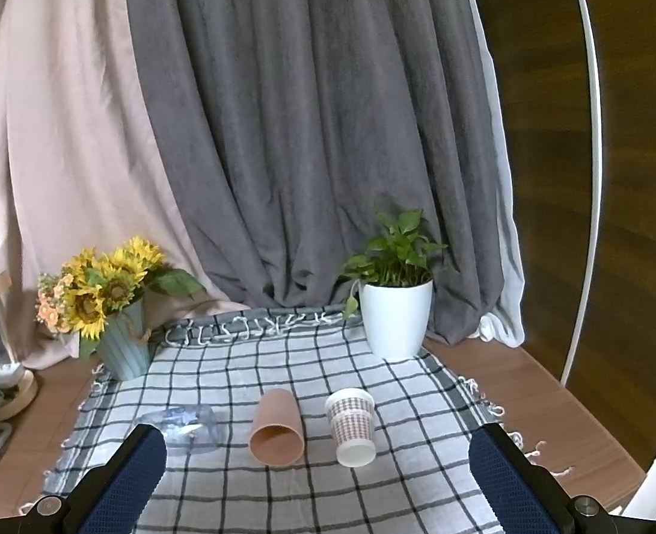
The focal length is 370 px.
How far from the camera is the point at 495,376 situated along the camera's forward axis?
2.026ft

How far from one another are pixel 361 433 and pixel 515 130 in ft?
2.082

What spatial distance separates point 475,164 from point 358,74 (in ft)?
0.930

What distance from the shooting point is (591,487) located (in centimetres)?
34.0

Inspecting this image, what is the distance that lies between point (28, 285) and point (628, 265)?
1.242m

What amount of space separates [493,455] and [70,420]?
0.740 m

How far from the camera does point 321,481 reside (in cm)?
42.0

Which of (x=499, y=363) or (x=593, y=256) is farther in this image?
(x=499, y=363)

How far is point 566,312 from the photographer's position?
22.15 inches

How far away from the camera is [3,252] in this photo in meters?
0.638

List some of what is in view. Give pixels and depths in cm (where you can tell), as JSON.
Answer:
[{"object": "tan cup", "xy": [277, 428]}, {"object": "white patterned paper cup", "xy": [352, 426], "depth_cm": 44.9}, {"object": "sunflower vase", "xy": [113, 304], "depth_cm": 55.7}, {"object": "white potted plant", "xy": [396, 298], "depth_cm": 63.7}, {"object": "clear glass cup", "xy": [192, 428]}]

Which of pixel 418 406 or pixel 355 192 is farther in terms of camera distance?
pixel 355 192

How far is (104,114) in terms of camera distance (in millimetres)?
617

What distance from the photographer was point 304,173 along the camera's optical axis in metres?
0.697

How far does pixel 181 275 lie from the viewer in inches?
28.90

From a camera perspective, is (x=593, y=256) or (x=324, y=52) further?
(x=324, y=52)

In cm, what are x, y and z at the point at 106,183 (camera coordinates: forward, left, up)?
(67.8, 46.7, 19.5)

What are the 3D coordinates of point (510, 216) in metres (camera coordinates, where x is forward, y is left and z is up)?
(0.684, -0.369, 0.112)
